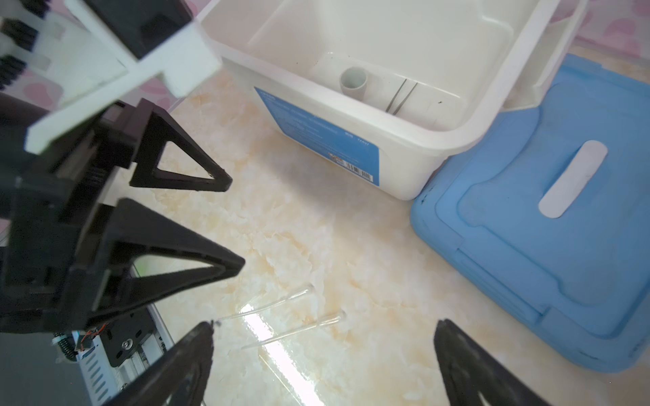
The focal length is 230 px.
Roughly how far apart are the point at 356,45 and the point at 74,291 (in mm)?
450

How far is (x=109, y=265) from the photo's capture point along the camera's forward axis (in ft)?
0.31

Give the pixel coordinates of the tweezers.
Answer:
(405, 97)

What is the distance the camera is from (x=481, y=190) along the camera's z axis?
28.8 centimetres

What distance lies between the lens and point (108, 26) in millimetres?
90

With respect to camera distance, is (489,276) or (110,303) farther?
(489,276)

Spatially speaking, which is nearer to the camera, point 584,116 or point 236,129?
point 584,116

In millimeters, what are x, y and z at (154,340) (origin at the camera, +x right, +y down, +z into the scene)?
(-243, 184, 328)

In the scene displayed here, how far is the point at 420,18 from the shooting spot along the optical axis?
0.30 m

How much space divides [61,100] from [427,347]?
34.4 centimetres

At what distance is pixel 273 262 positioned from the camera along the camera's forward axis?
0.33 metres

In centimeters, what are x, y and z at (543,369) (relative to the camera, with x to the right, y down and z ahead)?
(22.5, 15.9, 23.2)

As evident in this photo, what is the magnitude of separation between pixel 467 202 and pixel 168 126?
0.33 metres

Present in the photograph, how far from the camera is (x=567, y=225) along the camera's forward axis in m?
0.26

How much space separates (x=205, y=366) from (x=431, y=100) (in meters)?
0.41

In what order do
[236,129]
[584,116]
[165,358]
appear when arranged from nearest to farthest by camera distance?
1. [165,358]
2. [584,116]
3. [236,129]

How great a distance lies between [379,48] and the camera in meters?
0.37

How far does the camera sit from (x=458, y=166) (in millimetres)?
303
